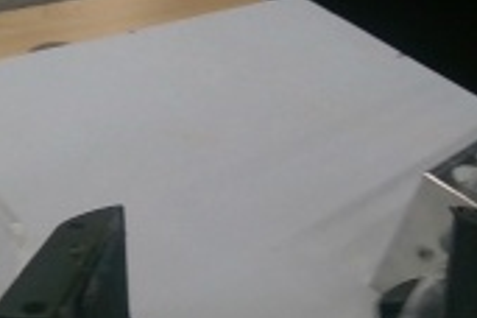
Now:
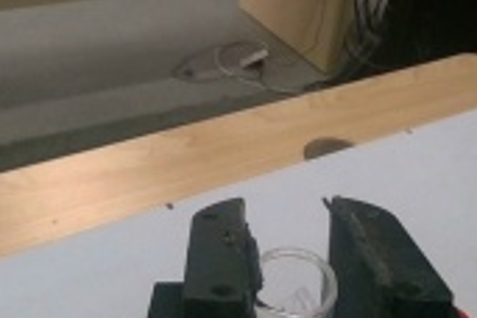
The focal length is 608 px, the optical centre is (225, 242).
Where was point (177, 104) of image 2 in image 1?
out of view
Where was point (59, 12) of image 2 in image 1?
out of view
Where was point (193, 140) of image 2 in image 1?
out of view
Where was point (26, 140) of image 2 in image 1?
out of view
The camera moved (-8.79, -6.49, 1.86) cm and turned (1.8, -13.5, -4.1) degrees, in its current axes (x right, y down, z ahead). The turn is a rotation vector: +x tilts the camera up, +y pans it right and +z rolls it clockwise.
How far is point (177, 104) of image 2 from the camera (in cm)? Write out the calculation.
Same point in image 1: out of view, so can't triangulate
Depth by eye ≈ 177.8 cm
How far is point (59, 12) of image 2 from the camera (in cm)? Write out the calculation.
Same point in image 1: out of view, so can't triangulate
Depth by eye ≈ 218.6 cm
